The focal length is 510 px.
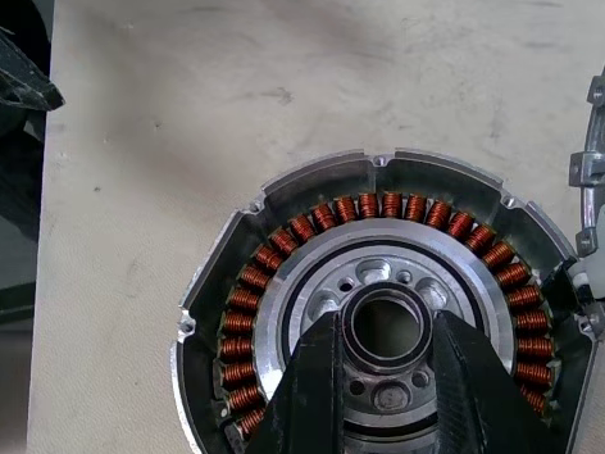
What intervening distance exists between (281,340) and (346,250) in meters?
0.025

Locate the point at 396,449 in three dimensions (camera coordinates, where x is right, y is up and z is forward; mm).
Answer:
(18, -43, 96)

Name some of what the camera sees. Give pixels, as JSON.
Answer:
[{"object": "small ring", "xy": [383, 290]}]

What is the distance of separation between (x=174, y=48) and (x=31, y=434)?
0.144 metres

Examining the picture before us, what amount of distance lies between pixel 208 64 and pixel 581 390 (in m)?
0.166

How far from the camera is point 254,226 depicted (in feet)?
0.403

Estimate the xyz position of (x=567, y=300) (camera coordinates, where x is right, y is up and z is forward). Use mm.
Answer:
(53, -15, 99)

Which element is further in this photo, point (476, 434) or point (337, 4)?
point (337, 4)

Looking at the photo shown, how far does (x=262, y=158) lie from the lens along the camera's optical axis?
0.173m

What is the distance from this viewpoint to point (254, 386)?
10.7 centimetres

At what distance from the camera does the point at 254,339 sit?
0.111 metres

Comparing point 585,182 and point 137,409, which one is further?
point 137,409

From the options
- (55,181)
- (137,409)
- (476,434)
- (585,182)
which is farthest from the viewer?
(55,181)

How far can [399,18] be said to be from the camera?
19.8 cm

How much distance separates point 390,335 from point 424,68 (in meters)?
0.112

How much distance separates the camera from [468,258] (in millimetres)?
111

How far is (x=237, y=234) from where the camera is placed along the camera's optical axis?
0.121 metres

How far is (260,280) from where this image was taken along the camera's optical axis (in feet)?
0.387
